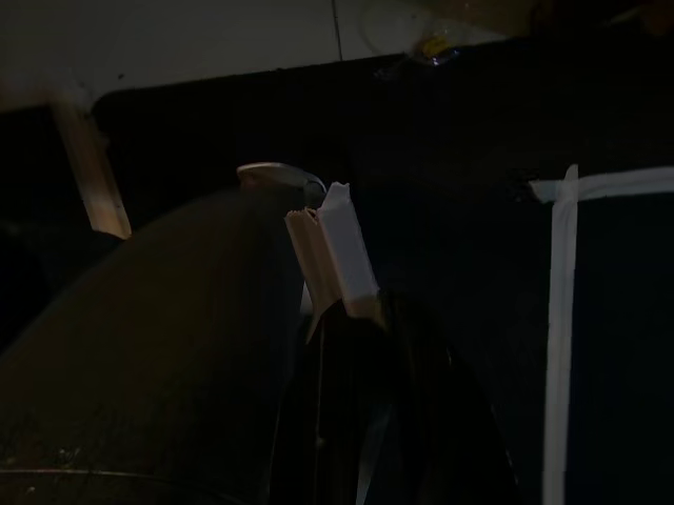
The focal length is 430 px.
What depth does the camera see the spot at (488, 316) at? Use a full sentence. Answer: Relative to the camera, the spot at (488, 316) sits at a depth of 60.7 centimeters.
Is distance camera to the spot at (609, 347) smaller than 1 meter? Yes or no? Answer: Yes.
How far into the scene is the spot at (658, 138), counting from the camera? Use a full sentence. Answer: In this image, the depth of the spot at (658, 138) is roughly 54.0 centimeters.
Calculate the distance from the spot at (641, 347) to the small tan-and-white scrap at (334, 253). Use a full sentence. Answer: Measured in 3D, the distance from the spot at (641, 347) to the small tan-and-white scrap at (334, 253) is 67.5 centimeters.
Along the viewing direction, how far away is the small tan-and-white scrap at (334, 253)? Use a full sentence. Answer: The small tan-and-white scrap at (334, 253) lies at roughly 8.9 centimeters from the camera.
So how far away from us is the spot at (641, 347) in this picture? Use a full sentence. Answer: Relative to the camera, the spot at (641, 347) sits at a depth of 59.1 centimeters.
